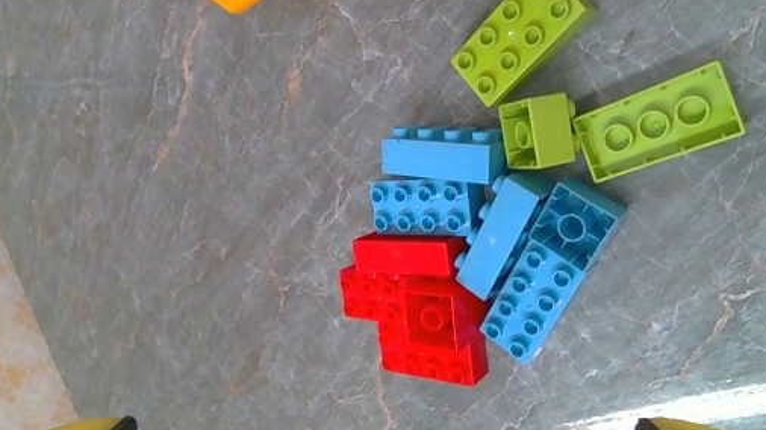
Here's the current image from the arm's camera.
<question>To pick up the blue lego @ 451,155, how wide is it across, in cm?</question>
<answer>I'd say 2.6 centimetres.</answer>
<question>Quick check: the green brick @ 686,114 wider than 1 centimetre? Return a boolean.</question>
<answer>True</answer>
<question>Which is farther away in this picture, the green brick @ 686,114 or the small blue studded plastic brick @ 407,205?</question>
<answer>The small blue studded plastic brick, I'd say.</answer>
